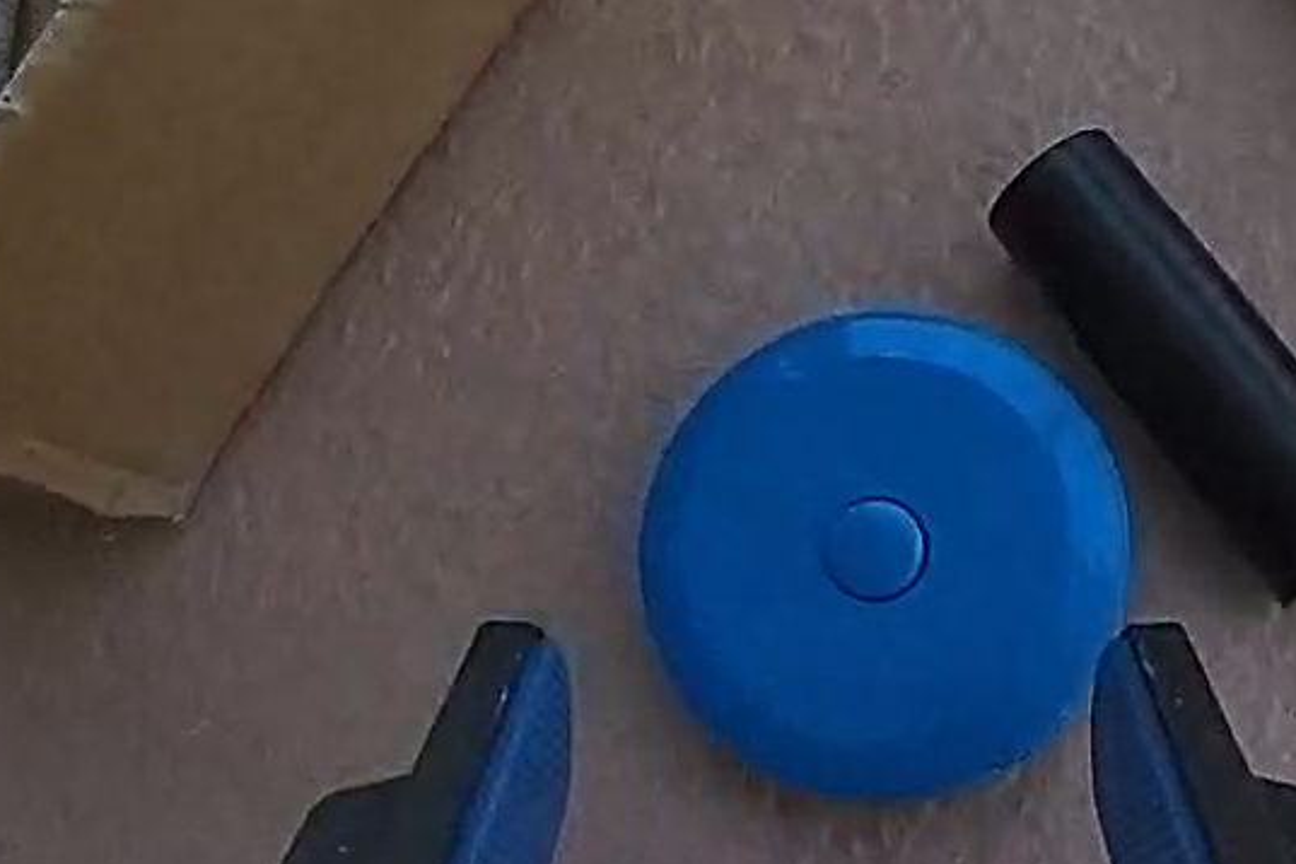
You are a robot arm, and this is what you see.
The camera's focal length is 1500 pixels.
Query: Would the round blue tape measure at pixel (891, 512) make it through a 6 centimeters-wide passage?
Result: yes
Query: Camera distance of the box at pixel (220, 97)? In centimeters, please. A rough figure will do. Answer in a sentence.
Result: The z-distance from the camera to the box at pixel (220, 97) is 14 centimeters.
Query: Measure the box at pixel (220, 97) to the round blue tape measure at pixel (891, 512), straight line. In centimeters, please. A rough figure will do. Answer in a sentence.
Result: Taking depth into account, the box at pixel (220, 97) and the round blue tape measure at pixel (891, 512) are 8 centimeters apart.
